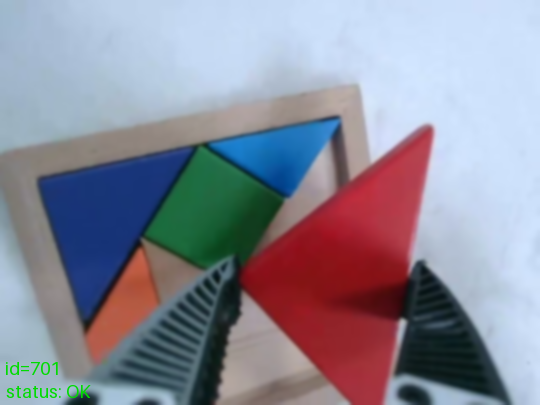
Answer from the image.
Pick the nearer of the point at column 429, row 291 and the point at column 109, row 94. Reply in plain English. The point at column 429, row 291 is the nearer one.
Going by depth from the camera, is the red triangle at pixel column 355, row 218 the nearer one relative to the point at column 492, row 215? Yes.
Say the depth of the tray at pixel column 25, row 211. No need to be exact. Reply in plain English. I'd say 0.12m.
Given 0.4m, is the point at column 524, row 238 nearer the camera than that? Yes.
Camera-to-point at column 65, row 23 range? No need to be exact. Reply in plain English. Somewhere near 0.12m.
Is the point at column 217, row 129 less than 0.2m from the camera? Yes.
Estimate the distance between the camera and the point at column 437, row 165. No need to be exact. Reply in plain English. Around 0.16m.
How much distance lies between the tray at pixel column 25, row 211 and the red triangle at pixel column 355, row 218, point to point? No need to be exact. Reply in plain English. Somewhere around 0.10m.
